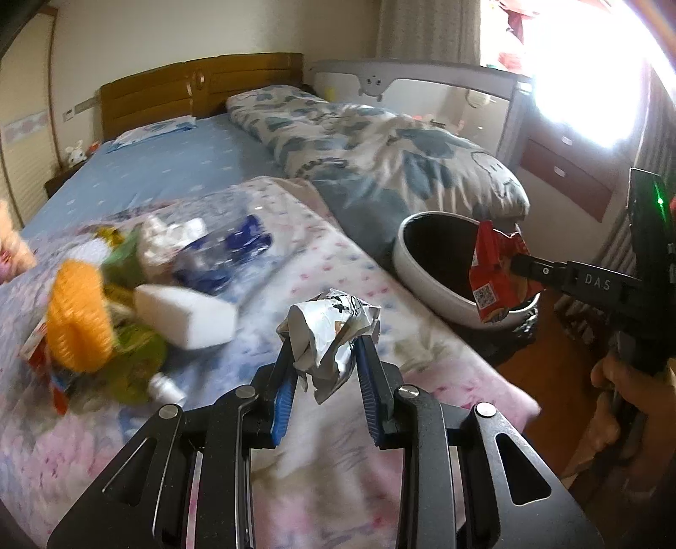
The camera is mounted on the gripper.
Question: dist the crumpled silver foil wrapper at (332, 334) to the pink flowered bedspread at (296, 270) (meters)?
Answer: 0.157 m

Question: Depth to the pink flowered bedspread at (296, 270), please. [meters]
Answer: 0.255 m

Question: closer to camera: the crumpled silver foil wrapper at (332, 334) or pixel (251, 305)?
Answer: the crumpled silver foil wrapper at (332, 334)

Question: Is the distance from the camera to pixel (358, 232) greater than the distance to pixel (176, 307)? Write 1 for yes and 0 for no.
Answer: 1

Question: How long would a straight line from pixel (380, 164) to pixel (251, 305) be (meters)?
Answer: 0.374 m

